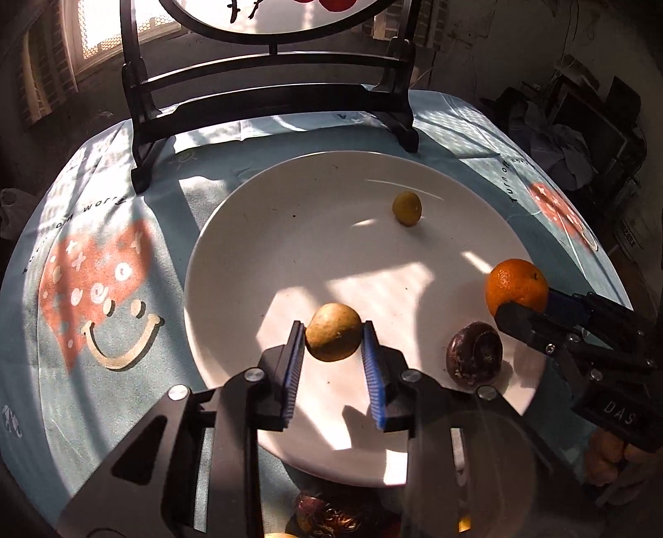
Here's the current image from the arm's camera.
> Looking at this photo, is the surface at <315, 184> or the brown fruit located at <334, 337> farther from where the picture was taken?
The surface at <315, 184>, I'd say.
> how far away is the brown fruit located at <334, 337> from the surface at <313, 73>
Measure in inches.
My estimate is 36.7 inches.
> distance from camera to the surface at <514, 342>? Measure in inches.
I'd say 5.7 inches.
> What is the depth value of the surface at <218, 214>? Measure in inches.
About 6.5 inches from the camera.
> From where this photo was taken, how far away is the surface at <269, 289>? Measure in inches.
Depth: 6.5 inches.
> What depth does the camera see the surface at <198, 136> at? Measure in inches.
11.2 inches.
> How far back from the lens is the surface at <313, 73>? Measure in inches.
Close to 28.3 inches.
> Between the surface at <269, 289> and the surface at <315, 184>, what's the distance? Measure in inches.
Roughly 4.1 inches.
